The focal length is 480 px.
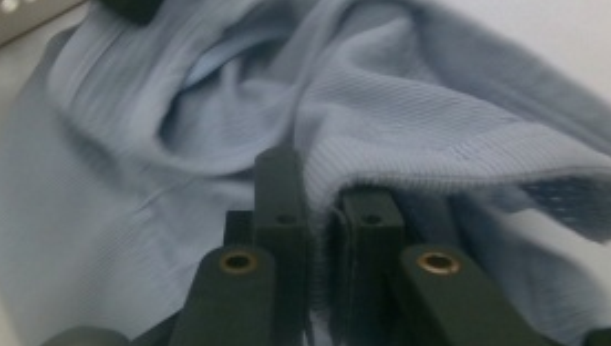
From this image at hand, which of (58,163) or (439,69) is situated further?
(58,163)

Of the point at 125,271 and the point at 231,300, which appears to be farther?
the point at 125,271

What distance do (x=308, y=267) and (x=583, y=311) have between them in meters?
0.104

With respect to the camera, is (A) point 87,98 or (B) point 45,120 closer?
(A) point 87,98

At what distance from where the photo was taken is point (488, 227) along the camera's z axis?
158 mm

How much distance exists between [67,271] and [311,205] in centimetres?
13.1

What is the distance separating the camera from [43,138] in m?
0.205

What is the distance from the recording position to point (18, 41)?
11.66 inches

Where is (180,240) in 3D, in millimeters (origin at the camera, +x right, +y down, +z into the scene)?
(-46, 25, 175)

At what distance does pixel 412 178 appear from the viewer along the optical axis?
93 mm

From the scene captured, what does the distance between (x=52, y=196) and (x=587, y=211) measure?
0.191m

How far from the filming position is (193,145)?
0.599 feet

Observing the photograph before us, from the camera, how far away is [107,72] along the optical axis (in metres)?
0.183

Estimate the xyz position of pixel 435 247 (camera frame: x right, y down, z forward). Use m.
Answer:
(0.020, 0.011, 0.076)

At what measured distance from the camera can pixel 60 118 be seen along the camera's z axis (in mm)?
202

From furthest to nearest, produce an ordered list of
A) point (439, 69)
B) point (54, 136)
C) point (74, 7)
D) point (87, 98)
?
1. point (74, 7)
2. point (54, 136)
3. point (87, 98)
4. point (439, 69)

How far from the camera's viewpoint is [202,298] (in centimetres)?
6.2

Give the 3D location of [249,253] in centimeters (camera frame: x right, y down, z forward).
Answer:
(-0.9, 1.2, 7.2)

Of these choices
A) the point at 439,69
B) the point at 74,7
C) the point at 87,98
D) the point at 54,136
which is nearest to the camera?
the point at 439,69

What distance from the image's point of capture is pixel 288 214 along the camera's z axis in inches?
3.14

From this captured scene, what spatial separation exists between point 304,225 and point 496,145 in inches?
1.85

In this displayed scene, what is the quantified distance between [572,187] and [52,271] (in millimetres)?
177

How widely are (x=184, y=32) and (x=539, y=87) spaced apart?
0.124 meters
